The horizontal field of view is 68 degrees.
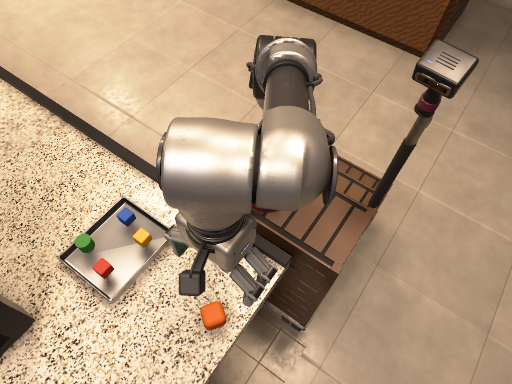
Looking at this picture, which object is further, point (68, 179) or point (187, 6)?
point (187, 6)

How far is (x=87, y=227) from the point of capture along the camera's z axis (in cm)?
107.1

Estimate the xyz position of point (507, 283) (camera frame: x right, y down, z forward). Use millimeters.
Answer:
(1327, 483, 1988)

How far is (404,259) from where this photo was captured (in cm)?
204.1

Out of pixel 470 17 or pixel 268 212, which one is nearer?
pixel 268 212

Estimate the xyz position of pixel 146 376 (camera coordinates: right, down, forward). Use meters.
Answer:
(-0.254, 0.429, 0.875)

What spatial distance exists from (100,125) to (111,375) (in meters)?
1.94

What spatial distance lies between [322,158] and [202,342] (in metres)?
0.74

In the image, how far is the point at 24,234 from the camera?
1053 millimetres

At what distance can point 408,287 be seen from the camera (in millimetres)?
1959

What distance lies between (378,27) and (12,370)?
10.044 ft

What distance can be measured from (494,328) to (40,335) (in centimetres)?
197.6

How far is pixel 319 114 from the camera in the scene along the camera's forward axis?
8.483 ft

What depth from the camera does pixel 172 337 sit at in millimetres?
923

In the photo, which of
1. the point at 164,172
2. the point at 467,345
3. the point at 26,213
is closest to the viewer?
the point at 164,172

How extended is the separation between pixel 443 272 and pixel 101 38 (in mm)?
2890

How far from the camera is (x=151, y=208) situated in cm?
111.0

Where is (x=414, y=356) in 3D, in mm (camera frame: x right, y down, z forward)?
(750, 778, 1782)

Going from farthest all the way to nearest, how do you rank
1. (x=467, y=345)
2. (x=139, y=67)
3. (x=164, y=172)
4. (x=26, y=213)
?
(x=139, y=67) → (x=467, y=345) → (x=26, y=213) → (x=164, y=172)

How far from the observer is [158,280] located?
3.270ft

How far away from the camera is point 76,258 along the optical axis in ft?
3.33

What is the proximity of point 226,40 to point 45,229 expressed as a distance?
2339mm

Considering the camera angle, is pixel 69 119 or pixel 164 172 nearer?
pixel 164 172
